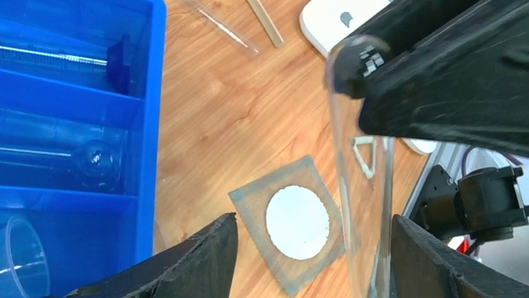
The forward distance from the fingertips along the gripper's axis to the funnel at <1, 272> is 0.013 m.
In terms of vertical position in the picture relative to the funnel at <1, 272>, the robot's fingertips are further up.
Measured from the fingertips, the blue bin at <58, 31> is 0.315 m away.
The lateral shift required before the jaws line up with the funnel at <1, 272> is 0.189 m left.
